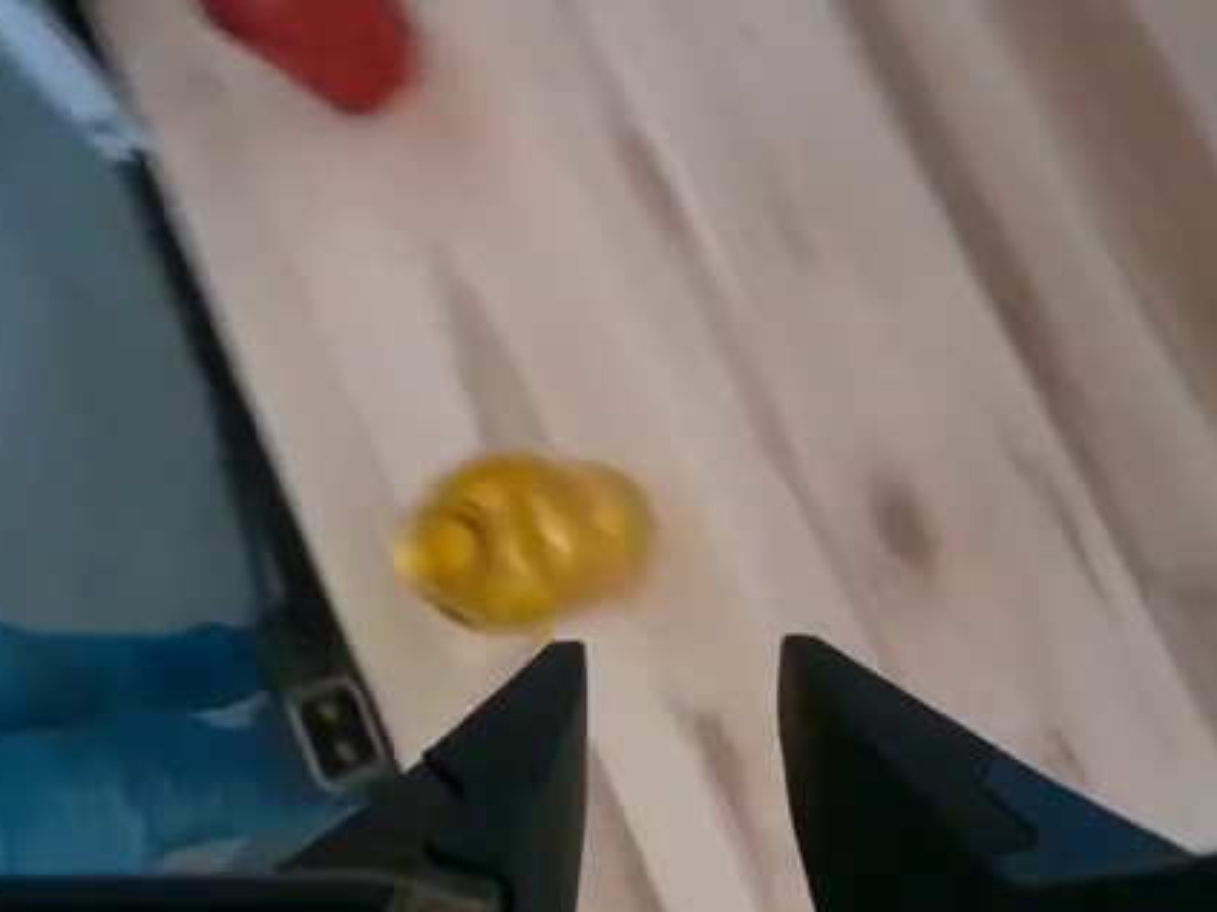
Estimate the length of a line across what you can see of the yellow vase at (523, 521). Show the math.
True size ≈ 5.9 cm
Edge pixels: (523, 456), (523, 628)
Apparent size = 628 − 456 = 172 px
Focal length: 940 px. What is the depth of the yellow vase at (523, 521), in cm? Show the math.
Depth = focal length × true size / apparent size = 940 × 5.9 / 172 = 32.2 cm
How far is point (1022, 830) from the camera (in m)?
0.063
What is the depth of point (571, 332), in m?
0.406
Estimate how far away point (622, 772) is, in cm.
40.3
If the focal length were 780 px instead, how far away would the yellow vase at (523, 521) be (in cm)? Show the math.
Depth = focal length × true size / apparent size = 780 × 5.9 / 172 = 26.8 cm
